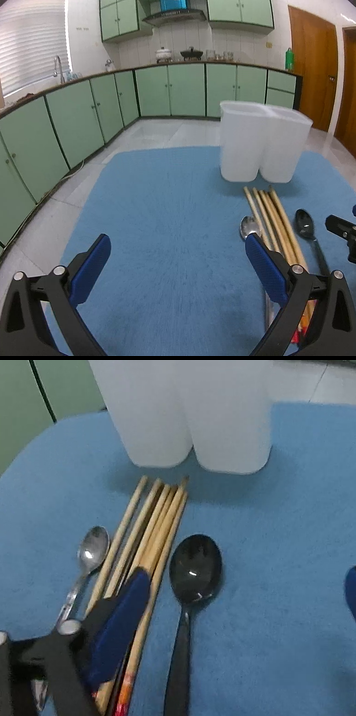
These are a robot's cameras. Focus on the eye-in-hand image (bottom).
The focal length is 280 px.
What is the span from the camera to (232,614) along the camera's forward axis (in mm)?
159

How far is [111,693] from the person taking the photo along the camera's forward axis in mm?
145

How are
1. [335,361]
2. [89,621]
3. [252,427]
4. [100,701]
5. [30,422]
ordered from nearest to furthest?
1. [89,621]
2. [100,701]
3. [252,427]
4. [30,422]
5. [335,361]

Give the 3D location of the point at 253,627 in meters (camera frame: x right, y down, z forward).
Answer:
(0.041, 0.052, 0.151)

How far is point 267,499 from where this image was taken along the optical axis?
0.20m

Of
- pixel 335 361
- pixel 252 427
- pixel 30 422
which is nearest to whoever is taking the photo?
pixel 252 427

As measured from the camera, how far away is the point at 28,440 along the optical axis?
124.7cm

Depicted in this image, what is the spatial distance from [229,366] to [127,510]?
135 mm

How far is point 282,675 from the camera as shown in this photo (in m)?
0.13

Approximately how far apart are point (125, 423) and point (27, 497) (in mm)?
156

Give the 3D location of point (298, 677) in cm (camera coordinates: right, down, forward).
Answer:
(5.8, 7.7, 12.7)

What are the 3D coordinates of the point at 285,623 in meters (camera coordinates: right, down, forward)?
(0.058, 0.050, 0.147)

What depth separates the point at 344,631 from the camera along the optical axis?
0.13 meters

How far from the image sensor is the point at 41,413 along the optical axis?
4.091 ft

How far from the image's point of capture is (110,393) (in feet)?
0.69

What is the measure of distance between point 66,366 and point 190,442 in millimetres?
1408

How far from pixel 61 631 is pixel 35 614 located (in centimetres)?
14.3

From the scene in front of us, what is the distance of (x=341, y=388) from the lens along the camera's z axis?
1.21m

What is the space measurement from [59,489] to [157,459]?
11.6 centimetres

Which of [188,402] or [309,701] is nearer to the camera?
[309,701]

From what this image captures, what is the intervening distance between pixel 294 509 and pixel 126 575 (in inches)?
5.09

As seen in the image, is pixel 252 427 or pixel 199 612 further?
pixel 252 427
